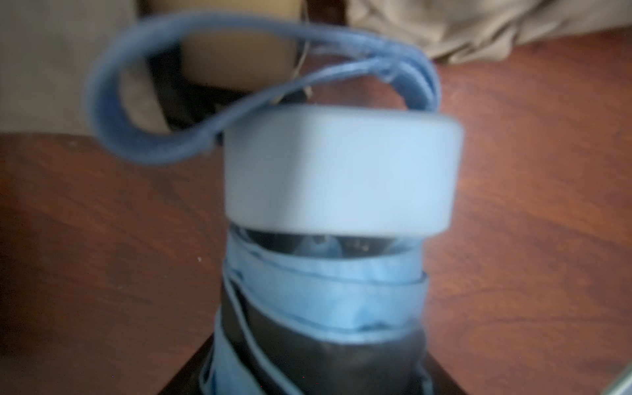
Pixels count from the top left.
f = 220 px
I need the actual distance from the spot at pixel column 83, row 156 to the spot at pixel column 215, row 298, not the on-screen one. 72 millimetres.
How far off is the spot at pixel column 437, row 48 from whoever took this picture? 64 millimetres.
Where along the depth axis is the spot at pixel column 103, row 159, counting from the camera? 83 millimetres.
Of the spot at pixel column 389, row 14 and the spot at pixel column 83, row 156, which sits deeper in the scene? The spot at pixel column 83, row 156.
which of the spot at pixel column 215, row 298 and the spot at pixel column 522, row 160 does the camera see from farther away The spot at pixel column 215, row 298.
